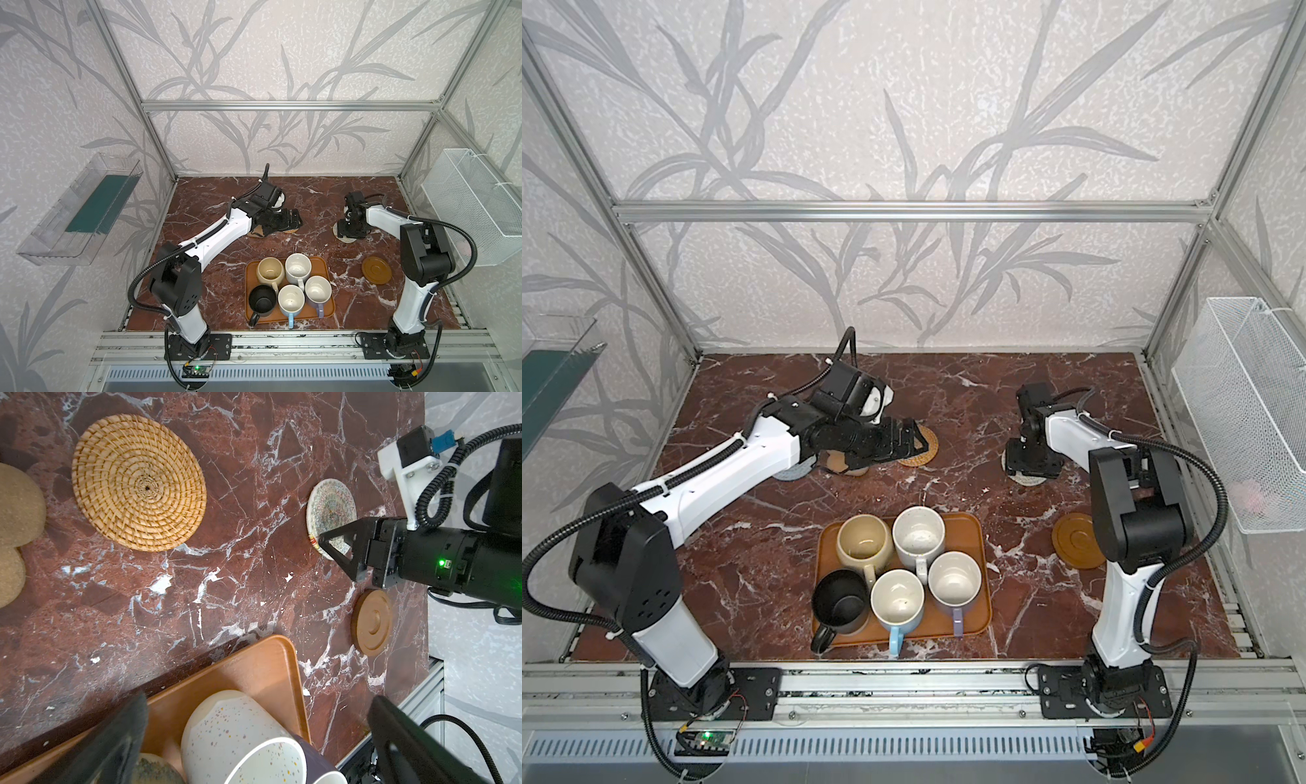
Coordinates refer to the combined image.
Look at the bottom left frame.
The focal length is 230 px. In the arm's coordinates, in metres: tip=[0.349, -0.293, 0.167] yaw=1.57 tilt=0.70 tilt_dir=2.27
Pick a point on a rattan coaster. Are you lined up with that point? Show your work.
Rattan coaster: at (139, 483)
Spot straight below the gripper: (167, 628)
Gap right in the image ≈ -0.022 m
Gap up in the image ≈ 0.123 m
Image right, in the arm's axes = (cos(yaw), sin(yaw)) = (cos(1.57), sin(1.57)) = (0.001, 1.000)
Image up, in the arm's axes = (-sin(yaw), cos(yaw)) = (-1.000, 0.001)
Move = gap right · image right + gap up · image up = -0.022 · (0.001, 1.000) + 0.123 · (-1.000, 0.001) = (-0.123, -0.022) m
Target = tip + move = (0.349, -0.293) + (-0.123, -0.022) = (0.226, -0.315) m
Length of the move = √((-0.123)² + (-0.022)²) = 0.125 m
Lined up (within 0.02 m)? 0.125 ≥ 0.02, so no
